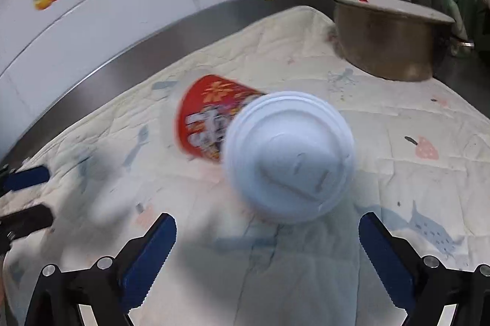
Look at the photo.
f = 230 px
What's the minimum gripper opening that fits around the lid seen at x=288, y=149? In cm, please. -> 8.9
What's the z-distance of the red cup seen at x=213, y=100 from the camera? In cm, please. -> 16.6
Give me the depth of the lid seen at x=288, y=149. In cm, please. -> 14.3
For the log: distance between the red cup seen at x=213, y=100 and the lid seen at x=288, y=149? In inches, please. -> 2.7
